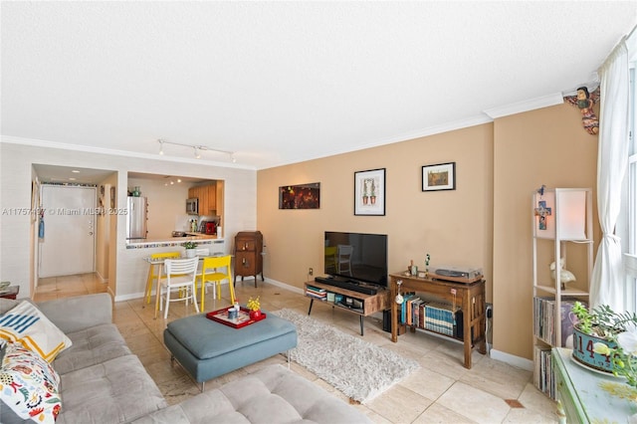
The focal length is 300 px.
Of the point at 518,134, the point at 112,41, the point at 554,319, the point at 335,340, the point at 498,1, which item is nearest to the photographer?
the point at 498,1

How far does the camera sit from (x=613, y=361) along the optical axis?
1274 mm

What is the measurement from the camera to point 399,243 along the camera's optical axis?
12.6 feet

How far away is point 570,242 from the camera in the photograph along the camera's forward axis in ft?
8.22

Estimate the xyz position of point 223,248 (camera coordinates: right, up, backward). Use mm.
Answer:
(-1933, -739, -6023)

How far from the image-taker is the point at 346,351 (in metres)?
3.03

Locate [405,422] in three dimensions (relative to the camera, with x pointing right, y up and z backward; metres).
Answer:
(0.60, -1.45, -2.03)

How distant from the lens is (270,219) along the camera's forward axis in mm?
6090

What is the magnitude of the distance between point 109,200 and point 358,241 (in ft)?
15.6

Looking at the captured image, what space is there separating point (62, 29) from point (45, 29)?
0.30 feet

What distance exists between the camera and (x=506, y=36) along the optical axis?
1.68 meters

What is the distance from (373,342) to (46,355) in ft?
9.16

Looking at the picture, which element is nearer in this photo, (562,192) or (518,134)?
(562,192)

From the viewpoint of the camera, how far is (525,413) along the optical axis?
2119 mm

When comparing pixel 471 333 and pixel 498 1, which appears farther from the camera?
pixel 471 333

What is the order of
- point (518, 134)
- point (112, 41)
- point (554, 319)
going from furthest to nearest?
point (518, 134), point (554, 319), point (112, 41)

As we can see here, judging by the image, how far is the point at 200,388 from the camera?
2.42 metres

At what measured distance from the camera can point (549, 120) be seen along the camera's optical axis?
259cm

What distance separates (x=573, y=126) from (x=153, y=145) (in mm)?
4941

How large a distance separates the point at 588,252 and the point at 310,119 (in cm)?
272

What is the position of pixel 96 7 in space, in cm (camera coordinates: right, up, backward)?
(-107, 99, -143)

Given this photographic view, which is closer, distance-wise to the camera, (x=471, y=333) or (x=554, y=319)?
(x=554, y=319)

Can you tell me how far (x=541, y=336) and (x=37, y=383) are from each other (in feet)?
10.9
